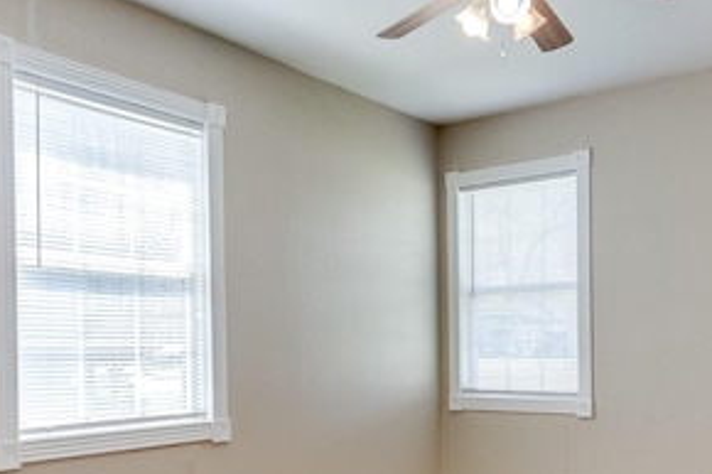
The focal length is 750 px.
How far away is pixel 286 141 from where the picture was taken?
425 centimetres

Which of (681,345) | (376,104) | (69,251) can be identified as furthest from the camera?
(376,104)

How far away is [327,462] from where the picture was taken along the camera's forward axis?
4181 mm

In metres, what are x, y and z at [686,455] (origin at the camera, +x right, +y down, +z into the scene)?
(1.84, 1.21, 3.84)

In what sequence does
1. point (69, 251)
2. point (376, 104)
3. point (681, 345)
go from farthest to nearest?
point (376, 104)
point (681, 345)
point (69, 251)

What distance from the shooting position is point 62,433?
314 cm

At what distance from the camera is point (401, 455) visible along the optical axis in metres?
4.66

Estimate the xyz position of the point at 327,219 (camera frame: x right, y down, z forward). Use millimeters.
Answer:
(-141, -79, 4419)

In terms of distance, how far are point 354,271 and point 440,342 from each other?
926 mm

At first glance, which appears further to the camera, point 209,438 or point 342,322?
point 342,322

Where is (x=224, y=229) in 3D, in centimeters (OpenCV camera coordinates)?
(-63, -1, 386)

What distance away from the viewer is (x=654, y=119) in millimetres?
4222

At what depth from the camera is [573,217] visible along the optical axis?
179 inches

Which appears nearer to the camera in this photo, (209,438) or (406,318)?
(209,438)

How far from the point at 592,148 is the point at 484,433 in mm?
1942

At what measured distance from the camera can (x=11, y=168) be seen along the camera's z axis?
3.14 metres

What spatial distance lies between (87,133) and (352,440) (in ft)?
7.09

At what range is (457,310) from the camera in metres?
4.99

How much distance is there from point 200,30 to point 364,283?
1637mm

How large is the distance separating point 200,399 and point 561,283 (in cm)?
227

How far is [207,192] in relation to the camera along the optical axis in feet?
12.6

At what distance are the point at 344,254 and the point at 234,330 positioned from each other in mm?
932

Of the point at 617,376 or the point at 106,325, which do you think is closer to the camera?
the point at 106,325
